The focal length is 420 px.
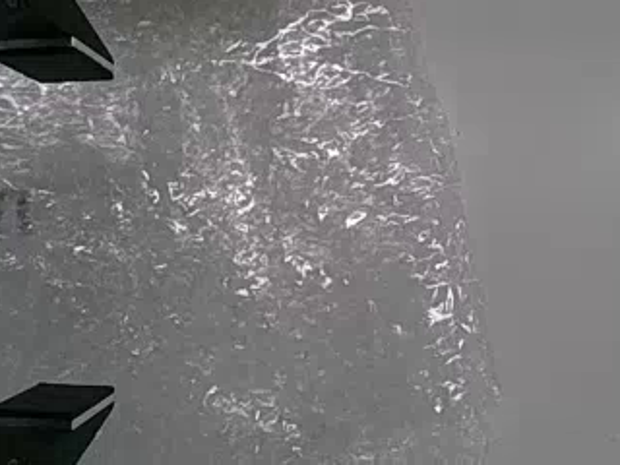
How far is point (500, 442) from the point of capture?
0.202 m

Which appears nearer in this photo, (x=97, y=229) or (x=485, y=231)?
(x=97, y=229)

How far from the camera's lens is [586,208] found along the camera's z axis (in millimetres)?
225

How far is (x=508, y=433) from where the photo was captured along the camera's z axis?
203 millimetres

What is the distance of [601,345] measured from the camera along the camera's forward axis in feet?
0.699

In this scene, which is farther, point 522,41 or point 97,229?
point 522,41

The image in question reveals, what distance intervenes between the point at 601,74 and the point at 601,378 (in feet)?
0.561

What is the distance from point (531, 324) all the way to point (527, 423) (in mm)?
48

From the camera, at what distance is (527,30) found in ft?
0.793

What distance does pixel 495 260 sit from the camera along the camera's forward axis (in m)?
0.217

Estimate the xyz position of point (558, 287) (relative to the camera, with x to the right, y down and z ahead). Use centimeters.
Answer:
(13.0, 2.9, 21.7)

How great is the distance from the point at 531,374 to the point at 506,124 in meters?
0.133

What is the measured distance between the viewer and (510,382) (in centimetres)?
20.7

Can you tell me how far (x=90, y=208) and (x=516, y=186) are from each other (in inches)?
8.21

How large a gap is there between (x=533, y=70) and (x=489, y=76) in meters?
0.028

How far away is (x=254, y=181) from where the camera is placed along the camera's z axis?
0.587 ft

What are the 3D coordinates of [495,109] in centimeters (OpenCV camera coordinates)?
(10.3, -6.9, 23.2)

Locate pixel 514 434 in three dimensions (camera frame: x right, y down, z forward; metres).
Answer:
(0.100, 0.099, 0.203)

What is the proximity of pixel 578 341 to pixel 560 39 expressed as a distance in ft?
0.567

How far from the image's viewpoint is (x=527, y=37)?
24.1 cm
